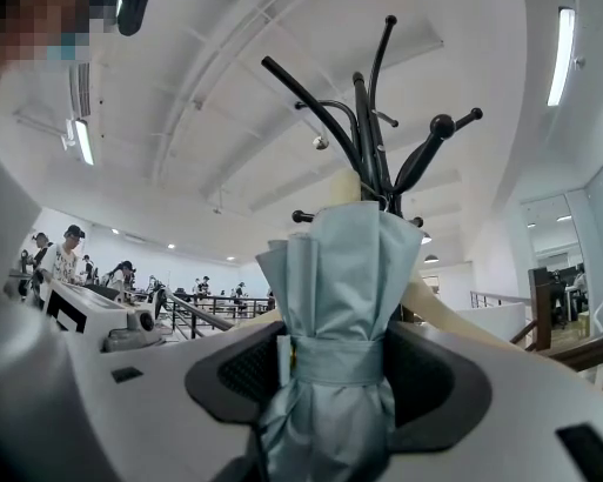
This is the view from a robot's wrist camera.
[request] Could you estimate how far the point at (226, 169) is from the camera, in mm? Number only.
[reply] 3574
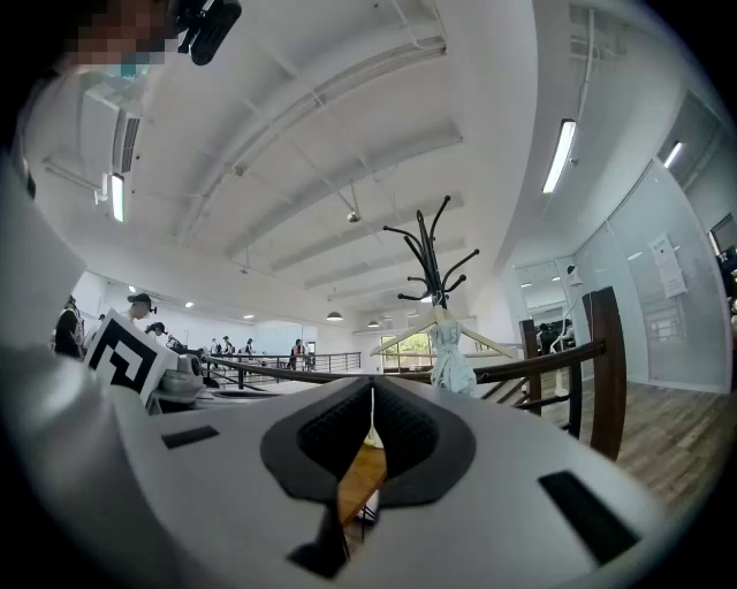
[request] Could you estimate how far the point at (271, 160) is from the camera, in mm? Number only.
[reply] 1876
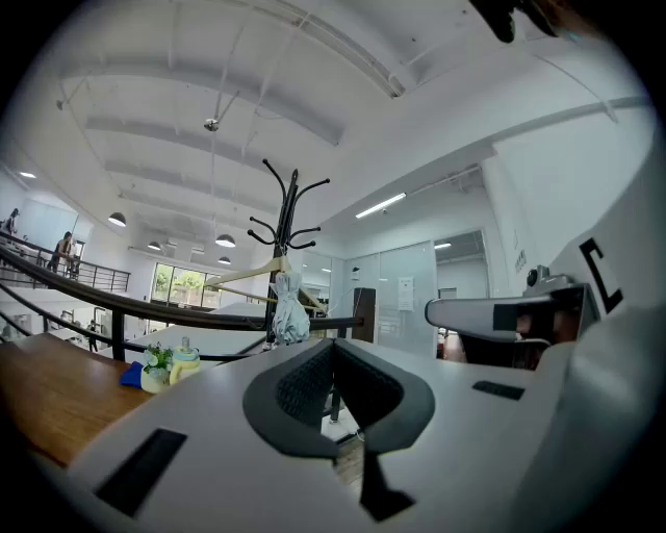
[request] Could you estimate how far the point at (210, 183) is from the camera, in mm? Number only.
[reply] 3036
